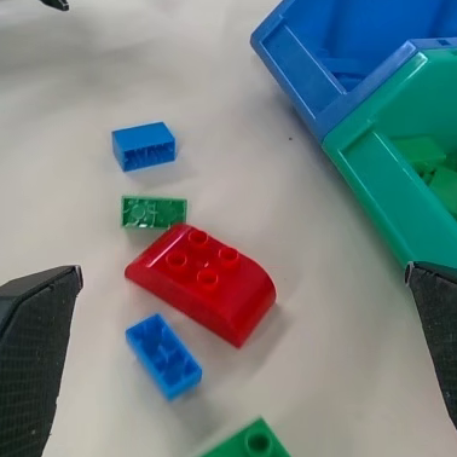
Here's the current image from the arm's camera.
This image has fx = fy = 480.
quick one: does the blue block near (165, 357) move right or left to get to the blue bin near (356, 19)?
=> Right.
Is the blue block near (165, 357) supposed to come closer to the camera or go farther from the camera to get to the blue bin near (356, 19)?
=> Farther.
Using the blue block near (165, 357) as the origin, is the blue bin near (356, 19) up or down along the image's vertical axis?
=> Up.
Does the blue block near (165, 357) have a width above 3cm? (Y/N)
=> N.
